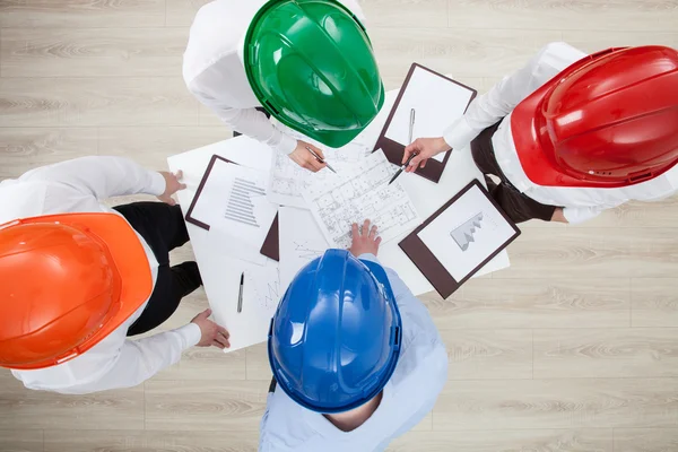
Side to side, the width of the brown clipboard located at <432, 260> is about twenty-one centimetres.
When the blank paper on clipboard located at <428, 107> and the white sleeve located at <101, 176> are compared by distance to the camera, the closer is the white sleeve.
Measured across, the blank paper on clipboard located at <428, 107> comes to twenty-four centimetres.
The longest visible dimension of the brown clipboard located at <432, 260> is thirty centimetres.
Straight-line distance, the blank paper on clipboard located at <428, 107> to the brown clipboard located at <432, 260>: forty-five centimetres.
